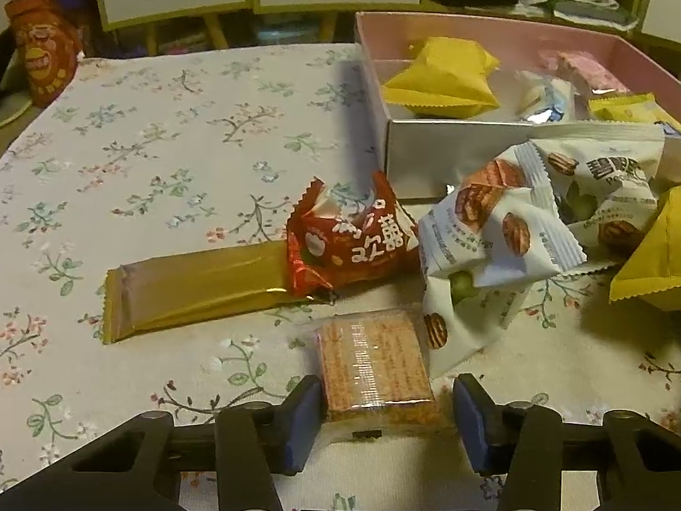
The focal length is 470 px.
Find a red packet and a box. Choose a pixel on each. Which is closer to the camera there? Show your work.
Red packet: at (336, 249), depth ≈ 18.1 cm
Box: at (427, 153), depth ≈ 21.9 cm
Compare the depths: 18.1 < 21.9
Closer: red packet
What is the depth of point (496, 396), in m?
0.170
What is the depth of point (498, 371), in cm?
17.7
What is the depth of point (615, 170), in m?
0.179
